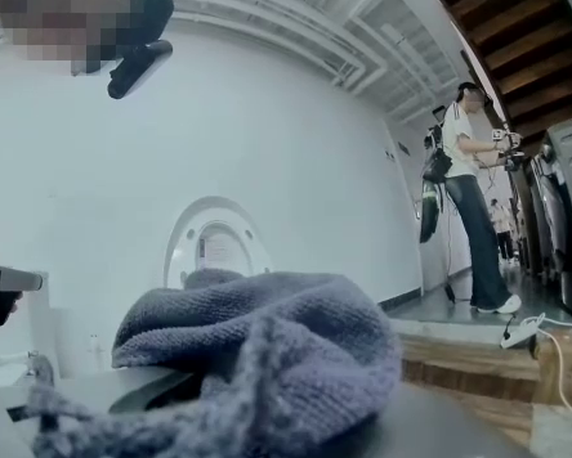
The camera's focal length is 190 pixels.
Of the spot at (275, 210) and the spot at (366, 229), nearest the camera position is the spot at (275, 210).
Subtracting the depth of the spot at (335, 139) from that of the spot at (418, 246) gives 0.404 m.
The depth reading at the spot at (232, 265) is 0.707 m.
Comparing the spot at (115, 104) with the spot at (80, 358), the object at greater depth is the spot at (115, 104).
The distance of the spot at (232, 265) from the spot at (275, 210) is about 0.432 m.
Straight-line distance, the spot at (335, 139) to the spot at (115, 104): 1.501 m.
